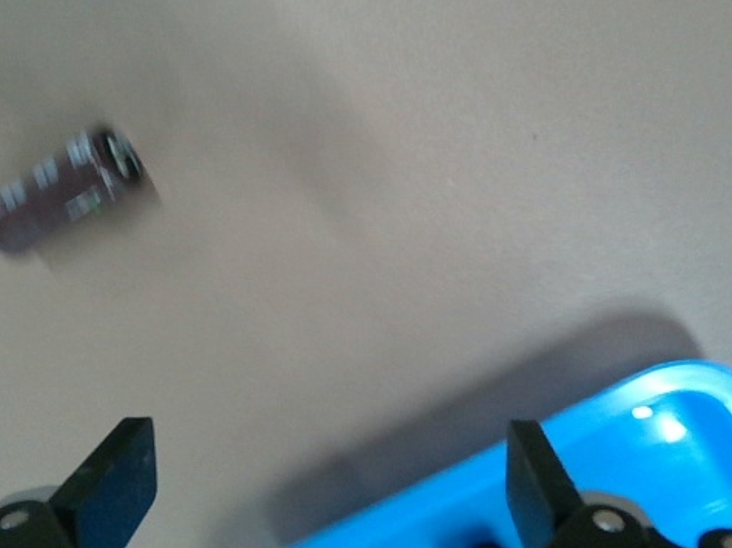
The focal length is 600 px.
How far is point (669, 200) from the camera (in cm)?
25.6
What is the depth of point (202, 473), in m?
0.29
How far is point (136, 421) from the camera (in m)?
0.14
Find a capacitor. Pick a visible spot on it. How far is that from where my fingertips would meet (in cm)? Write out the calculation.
Where the fingertips would meet: pixel (331, 452), depth ≈ 16.4 cm
Capacitor: pixel (97, 170), depth ≈ 23.3 cm
Forward = object depth - fingertip depth = 23.3 - 16.4 = 6.9 cm
Right of the fingertips ≈ -9.6 cm
Down from the fingertips ≈ -8.4 cm
Straight-line distance = sqrt(forward^2 + right^2 + down^2) = sqrt(6.9^2 + (-9.6)^2 + (-8.4)^2) = 14.5 cm
